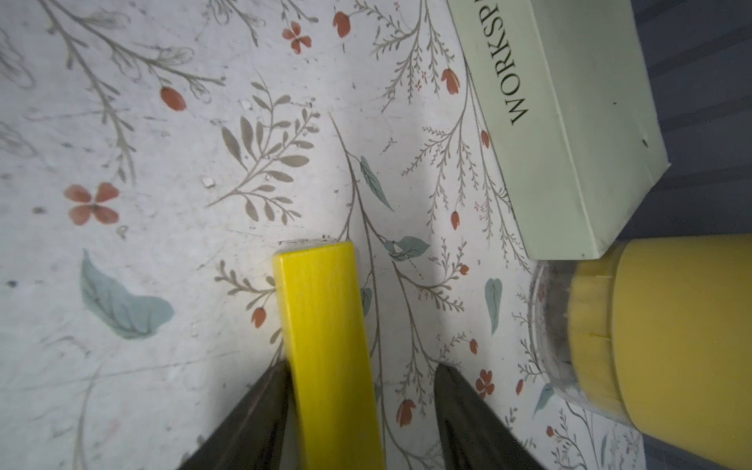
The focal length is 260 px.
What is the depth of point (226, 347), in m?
0.09
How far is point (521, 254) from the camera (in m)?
0.19
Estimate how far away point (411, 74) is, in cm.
14.6
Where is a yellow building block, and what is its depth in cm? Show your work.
Location: (317, 273)
Endpoints: (290, 366), (368, 355)
Span in pixels = sqrt((368 - 290)^2 + (366 - 355)^2) = 79 px
Physical span ≈ 2.9 cm
Depth = focal length * physical span / span in pixels = 260 * 2.9 / 79 = 9.5 cm
